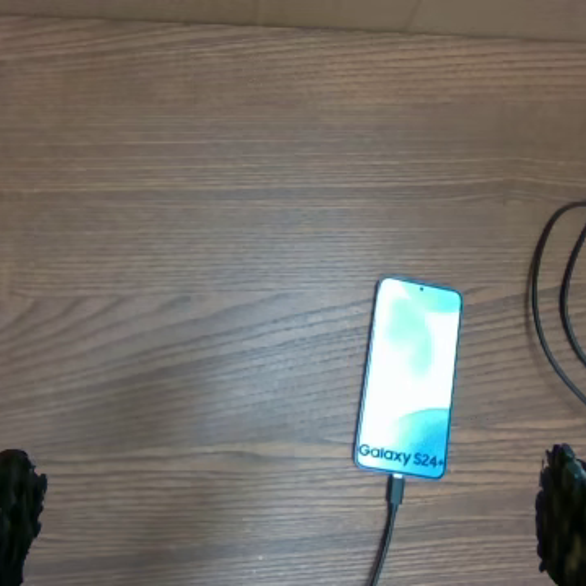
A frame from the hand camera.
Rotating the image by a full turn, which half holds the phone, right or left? right
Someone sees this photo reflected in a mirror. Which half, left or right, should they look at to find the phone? left
